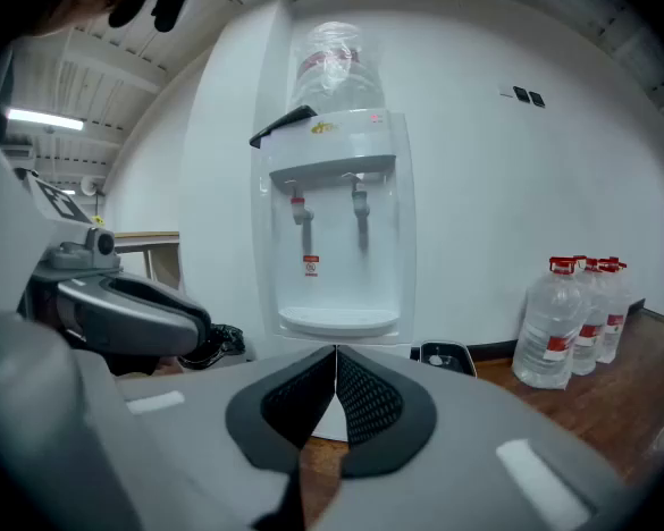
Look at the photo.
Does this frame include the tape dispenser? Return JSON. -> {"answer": false}
How far is the surface at column 339, row 191 from the surface at column 190, row 243 (metres)? Return JSON. -> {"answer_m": 0.776}
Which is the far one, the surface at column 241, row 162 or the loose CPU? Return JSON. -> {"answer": null}
Who's closer to the camera, the surface at column 425, row 284 or the dispenser? Return JSON. -> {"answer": "dispenser"}
